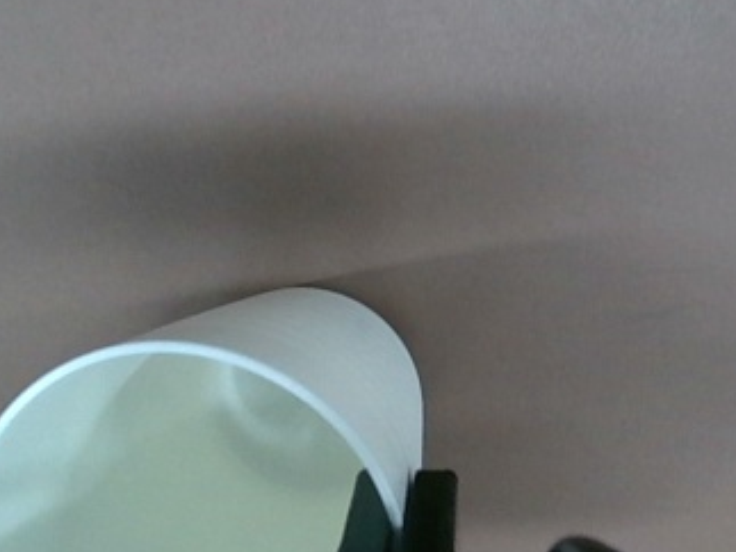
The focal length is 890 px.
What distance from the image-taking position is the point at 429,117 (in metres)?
0.205

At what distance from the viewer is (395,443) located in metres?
0.164

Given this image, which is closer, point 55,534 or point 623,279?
point 55,534

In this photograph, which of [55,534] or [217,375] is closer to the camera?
[55,534]

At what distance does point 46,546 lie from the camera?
0.570ft

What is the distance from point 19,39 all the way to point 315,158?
74 millimetres

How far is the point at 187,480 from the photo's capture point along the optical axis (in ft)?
0.694

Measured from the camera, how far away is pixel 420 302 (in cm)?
21.6

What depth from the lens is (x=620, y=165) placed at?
20.3 cm

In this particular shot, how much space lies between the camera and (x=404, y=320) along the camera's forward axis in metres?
0.218

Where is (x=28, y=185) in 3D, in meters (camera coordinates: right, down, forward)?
(-0.081, -0.022, 0.219)

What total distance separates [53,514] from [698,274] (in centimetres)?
14.8

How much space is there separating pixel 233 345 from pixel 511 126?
8.7 centimetres

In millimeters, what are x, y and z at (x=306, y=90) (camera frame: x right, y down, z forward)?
(-14, -44, 207)

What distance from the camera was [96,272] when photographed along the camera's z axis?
22.3 centimetres

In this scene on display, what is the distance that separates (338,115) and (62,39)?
6.7cm

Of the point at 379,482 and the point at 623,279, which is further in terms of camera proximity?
the point at 623,279

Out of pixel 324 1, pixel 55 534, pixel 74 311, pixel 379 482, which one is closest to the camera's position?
pixel 379 482

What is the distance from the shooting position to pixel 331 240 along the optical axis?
0.215 metres

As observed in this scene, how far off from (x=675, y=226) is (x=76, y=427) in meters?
0.138

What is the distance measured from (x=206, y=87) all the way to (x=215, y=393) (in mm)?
75

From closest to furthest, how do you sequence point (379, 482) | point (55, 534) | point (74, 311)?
point (379, 482), point (55, 534), point (74, 311)

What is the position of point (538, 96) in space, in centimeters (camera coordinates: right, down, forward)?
(4.0, -4.2, 20.1)
